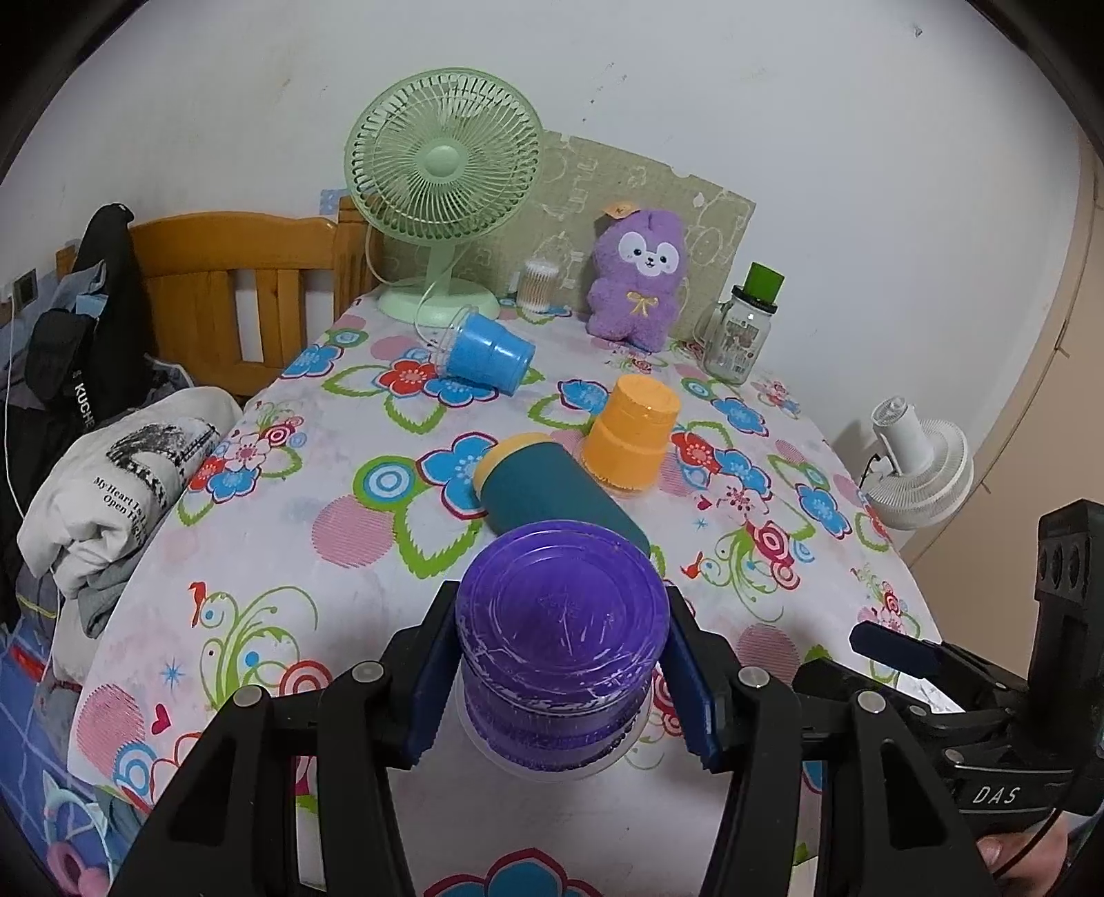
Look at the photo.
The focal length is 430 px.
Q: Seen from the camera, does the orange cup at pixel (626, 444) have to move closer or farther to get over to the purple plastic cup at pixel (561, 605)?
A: closer
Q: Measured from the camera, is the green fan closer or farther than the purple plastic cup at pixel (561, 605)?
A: farther
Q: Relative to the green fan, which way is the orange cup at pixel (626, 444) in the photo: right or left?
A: right
